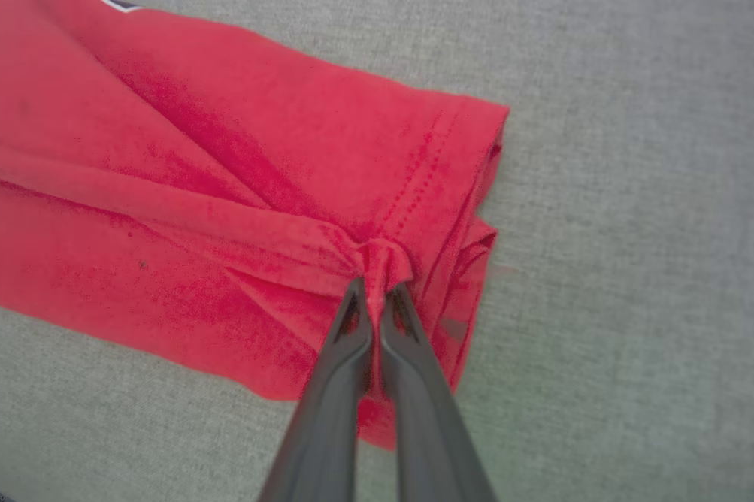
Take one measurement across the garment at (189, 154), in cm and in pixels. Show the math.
True span ≈ 12.2 cm
Endpoints: (132, 346), (228, 25)
Apparent span = √((228 - 132)² + (346 - 25)²) = 335 px
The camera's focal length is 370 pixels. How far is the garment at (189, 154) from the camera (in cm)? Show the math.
Depth = focal length · true span / apparent span = 370 · 12.2 / 335 = 13.5 cm
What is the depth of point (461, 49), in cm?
13.0
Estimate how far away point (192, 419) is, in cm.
12.8
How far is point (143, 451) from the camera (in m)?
0.131
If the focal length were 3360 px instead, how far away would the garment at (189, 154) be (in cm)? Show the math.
Depth = focal length · true span / apparent span = 3360 · 12.2 / 335 = 122.4 cm
